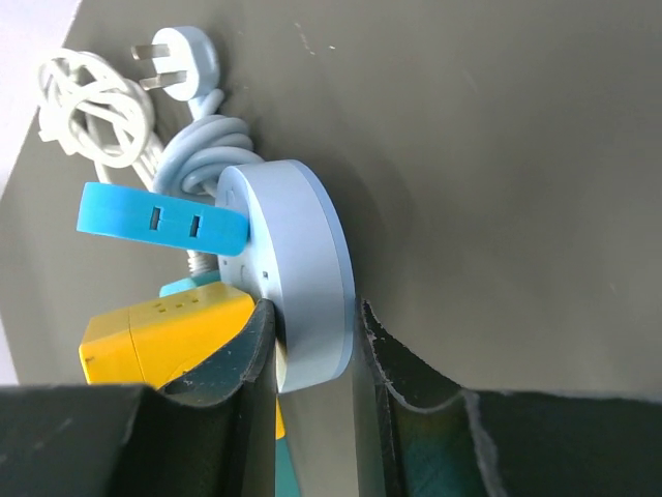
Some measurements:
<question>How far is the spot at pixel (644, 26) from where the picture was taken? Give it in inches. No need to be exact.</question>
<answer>4 inches</answer>
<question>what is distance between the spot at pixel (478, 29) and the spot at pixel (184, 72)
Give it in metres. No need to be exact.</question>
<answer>0.15 metres</answer>
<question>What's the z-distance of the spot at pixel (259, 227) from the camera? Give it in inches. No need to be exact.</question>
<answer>6 inches</answer>
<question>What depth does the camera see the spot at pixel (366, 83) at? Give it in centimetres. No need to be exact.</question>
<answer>17 centimetres</answer>
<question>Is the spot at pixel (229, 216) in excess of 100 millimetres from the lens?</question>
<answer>yes</answer>
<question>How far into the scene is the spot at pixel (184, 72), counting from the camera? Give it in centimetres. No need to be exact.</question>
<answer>22 centimetres</answer>
